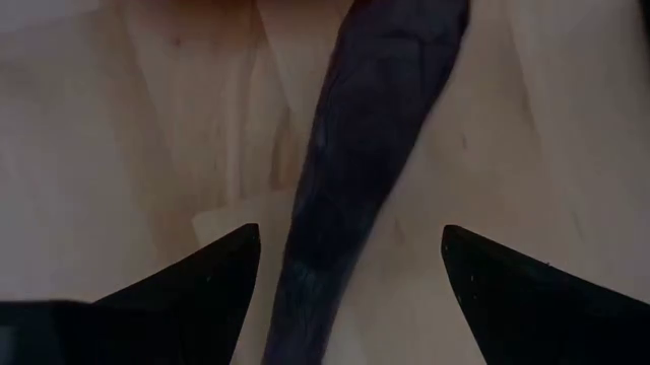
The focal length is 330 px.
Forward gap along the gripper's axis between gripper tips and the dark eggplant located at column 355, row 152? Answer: 2.5 cm
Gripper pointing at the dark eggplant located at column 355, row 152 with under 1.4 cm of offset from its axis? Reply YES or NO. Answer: NO
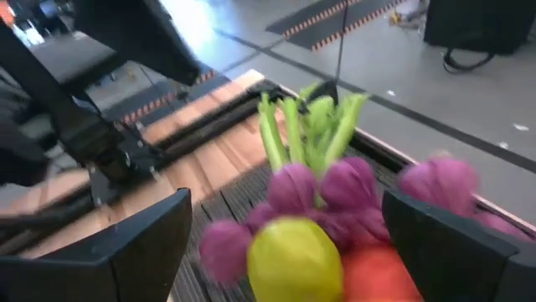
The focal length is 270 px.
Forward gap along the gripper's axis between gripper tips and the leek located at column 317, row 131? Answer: 22.3 cm
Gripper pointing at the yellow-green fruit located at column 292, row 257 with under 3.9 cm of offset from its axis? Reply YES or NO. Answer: NO
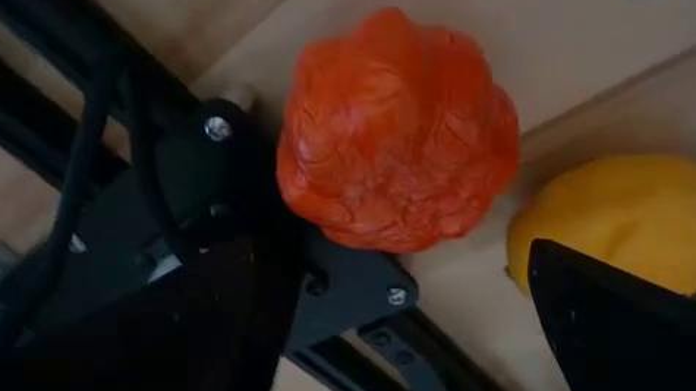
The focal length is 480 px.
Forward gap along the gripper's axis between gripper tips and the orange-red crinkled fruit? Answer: 2.3 cm
